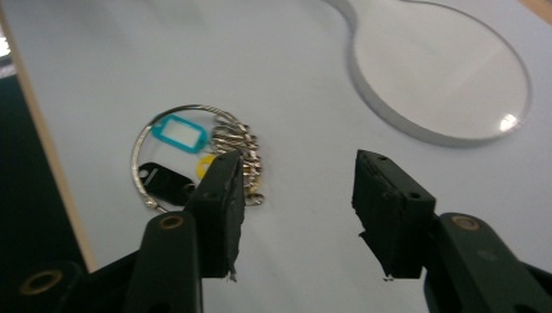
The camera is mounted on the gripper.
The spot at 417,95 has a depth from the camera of 24 cm.
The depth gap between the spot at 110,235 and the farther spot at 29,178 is 5 cm.
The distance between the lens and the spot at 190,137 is 22 cm.
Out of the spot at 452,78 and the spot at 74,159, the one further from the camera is the spot at 452,78.
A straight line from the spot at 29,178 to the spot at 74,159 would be 7 cm long.
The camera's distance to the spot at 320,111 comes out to 24 cm.
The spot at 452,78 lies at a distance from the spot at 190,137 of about 24 cm.
